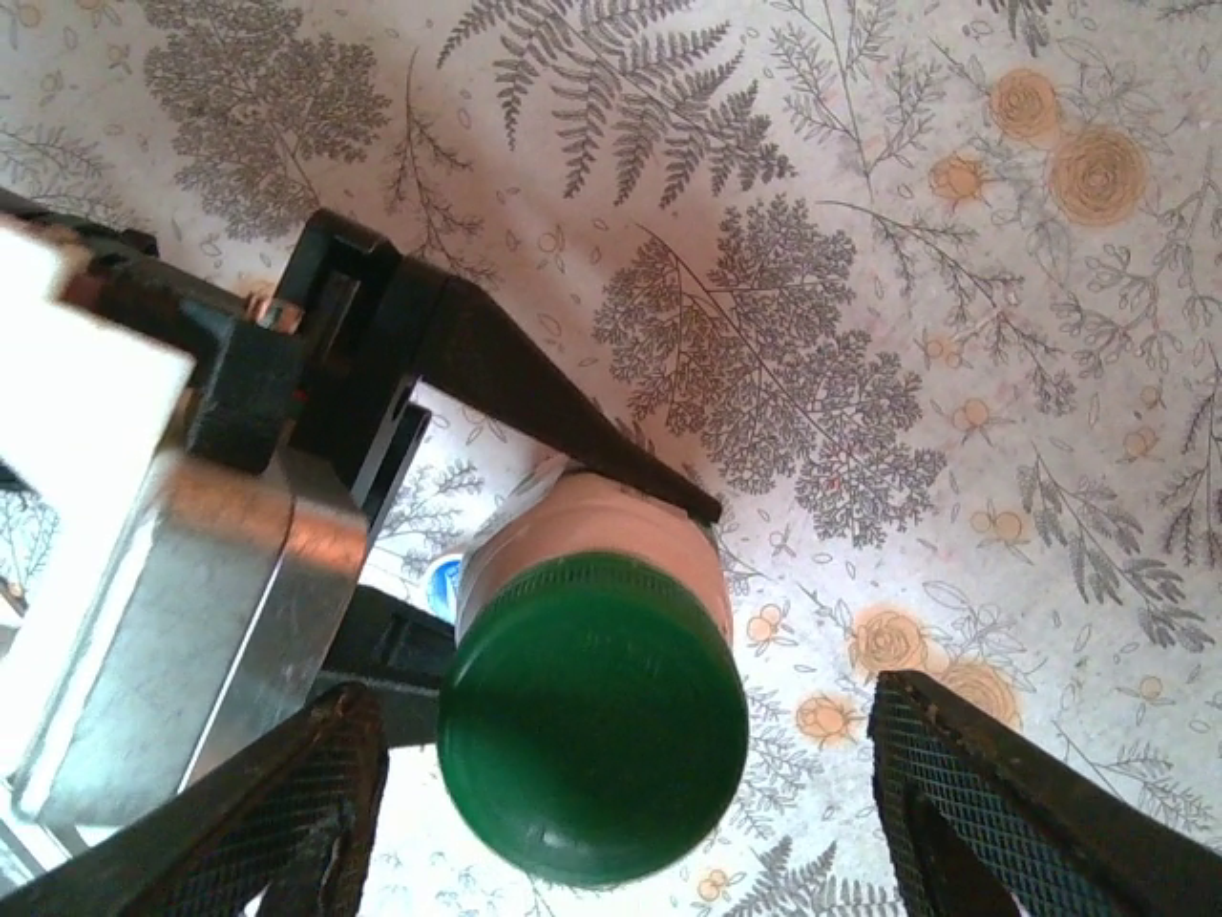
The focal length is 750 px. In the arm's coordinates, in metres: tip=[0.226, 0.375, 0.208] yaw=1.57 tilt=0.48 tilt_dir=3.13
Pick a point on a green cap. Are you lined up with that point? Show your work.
Green cap: at (592, 717)
Spot straight below the gripper: (629, 714)
Gap right in the image ≈ -0.004 m
Gap up in the image ≈ 0.000 m
Image right, in the arm's axes = (cos(yaw), sin(yaw)) = (cos(1.57), sin(1.57)) = (0.001, 1.000)
Image up, in the arm's axes = (-sin(yaw), cos(yaw)) = (-1.000, 0.001)
Move = gap right * image right + gap up * image up = -0.004 * (0.001, 1.000) + 0.000 * (-1.000, 0.001) = (0.000, -0.004) m
Target = tip + move = (0.226, 0.375) + (0.000, -0.004) = (0.226, 0.371) m
Length of the move = sqrt(0.000^2 + (-0.004)^2) = 0.004 m
Lined up (within 0.02 m)? 0.004 < 0.02, so yes
